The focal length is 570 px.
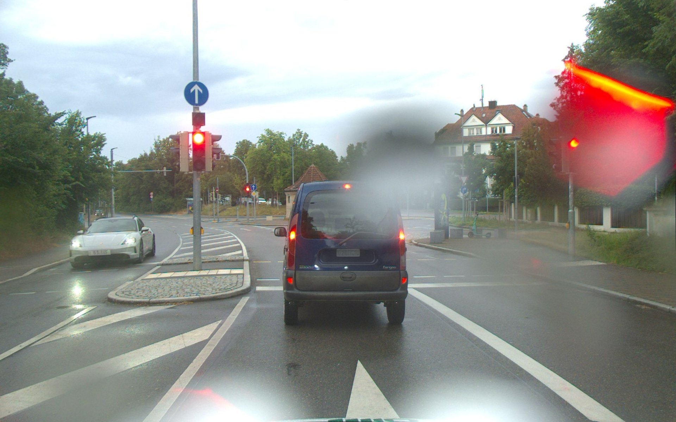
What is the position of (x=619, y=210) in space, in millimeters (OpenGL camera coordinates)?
(17685, -147, -36448)

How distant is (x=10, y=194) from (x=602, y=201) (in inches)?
1312

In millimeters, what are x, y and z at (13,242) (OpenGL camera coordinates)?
(-12957, -1291, -22355)

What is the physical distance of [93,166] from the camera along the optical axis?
37760mm

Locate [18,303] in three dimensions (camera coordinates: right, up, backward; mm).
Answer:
(-5773, -1626, -10100)

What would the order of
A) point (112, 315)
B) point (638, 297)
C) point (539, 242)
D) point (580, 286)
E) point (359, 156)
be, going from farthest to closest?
point (359, 156) → point (539, 242) → point (580, 286) → point (638, 297) → point (112, 315)

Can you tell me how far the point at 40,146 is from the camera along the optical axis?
2437cm

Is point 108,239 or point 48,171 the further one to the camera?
point 48,171

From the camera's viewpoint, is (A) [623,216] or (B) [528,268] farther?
(A) [623,216]

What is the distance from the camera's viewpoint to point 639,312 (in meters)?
8.43

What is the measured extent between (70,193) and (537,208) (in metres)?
35.1

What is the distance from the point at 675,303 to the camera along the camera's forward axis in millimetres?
8579

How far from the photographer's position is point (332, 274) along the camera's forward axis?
6.97 metres

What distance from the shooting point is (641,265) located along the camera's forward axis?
1318cm

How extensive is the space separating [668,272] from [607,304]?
12.8 ft

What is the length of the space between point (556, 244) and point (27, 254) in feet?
64.4

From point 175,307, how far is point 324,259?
338 centimetres

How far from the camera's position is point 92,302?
32.2 feet

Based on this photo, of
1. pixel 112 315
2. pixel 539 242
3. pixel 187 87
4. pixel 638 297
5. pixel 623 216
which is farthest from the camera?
pixel 623 216

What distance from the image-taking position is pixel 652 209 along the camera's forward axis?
15.2 meters

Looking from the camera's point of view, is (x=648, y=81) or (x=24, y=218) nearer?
(x=648, y=81)

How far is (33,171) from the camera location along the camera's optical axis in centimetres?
2199

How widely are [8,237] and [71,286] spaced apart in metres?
12.4
